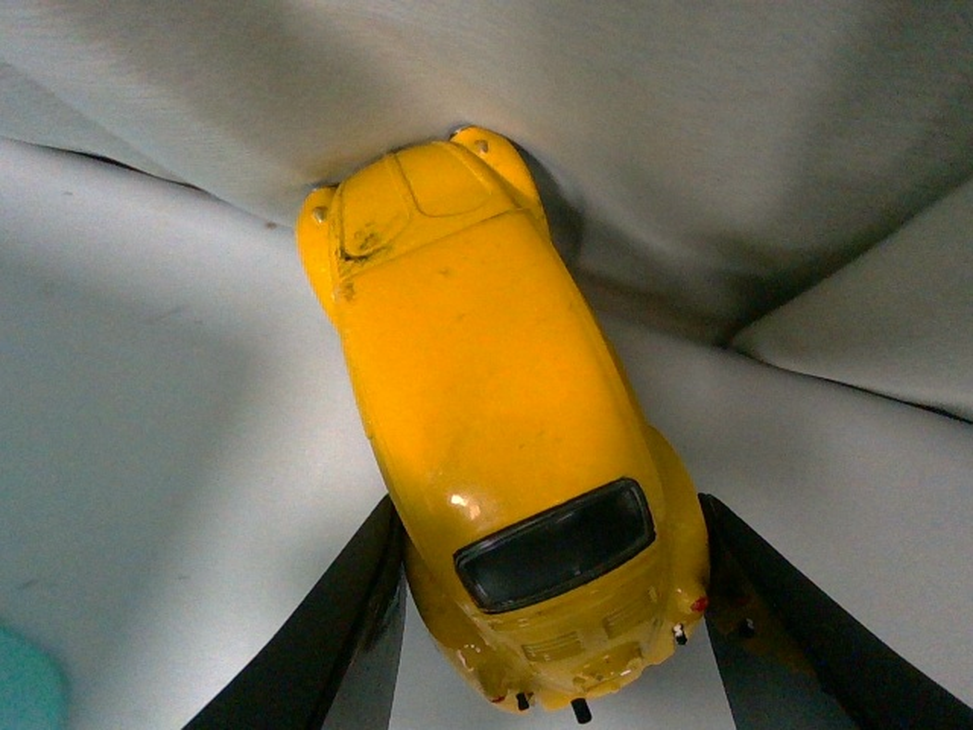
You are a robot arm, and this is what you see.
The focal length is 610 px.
How long is the yellow beetle toy please? Give it in m.

Around 0.083 m

Width of the yellow beetle toy please. Give it in m.

Around 0.033 m

